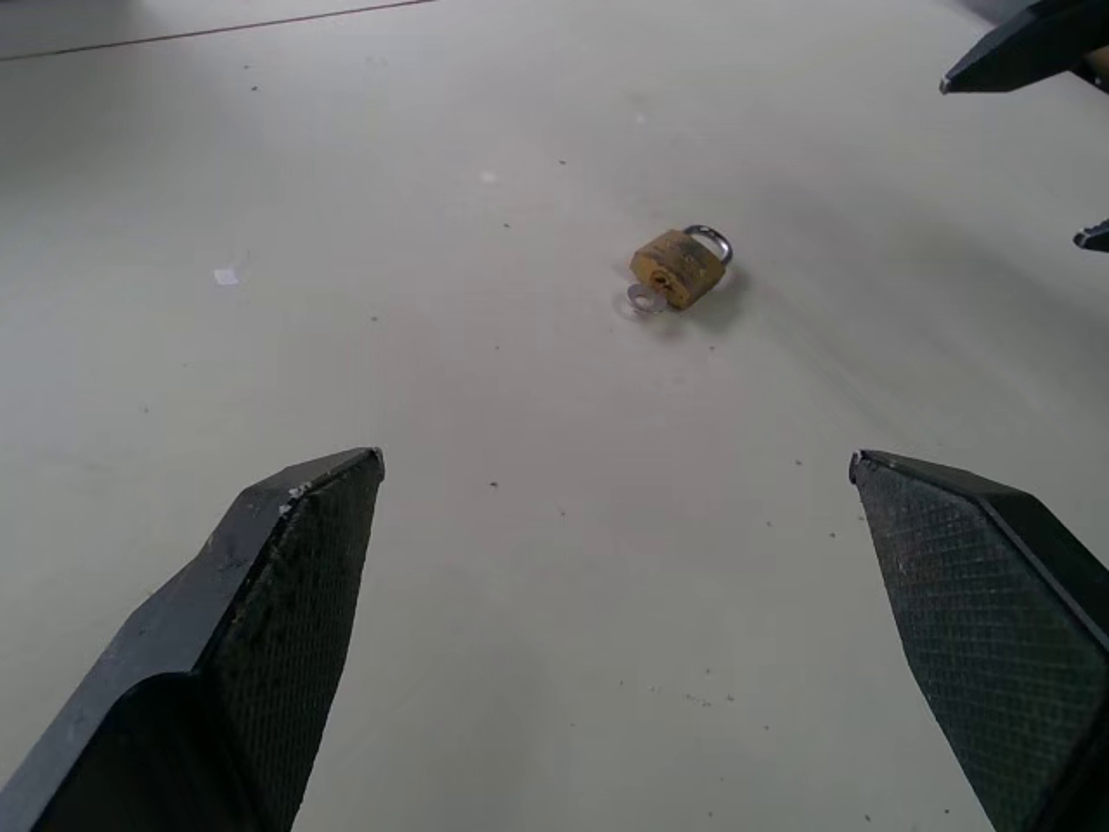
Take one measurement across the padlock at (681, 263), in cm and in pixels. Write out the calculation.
True span ~ 2.5 cm
Edges: (662, 235), (703, 295)
Span in pixels = sqrt((703 - 662)**2 + (295 - 235)**2) = 73 px
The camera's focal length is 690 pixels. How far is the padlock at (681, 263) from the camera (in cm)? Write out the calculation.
Distance = focal length * true span / span in pixels = 690 * 2.5 / 73 = 23.6 cm
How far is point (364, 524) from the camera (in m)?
0.095
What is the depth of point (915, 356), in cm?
24.0
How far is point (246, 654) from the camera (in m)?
0.061
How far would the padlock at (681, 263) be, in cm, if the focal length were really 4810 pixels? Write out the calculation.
Distance = focal length * true span / span in pixels = 4810 * 2.5 / 73 = 164.7 cm
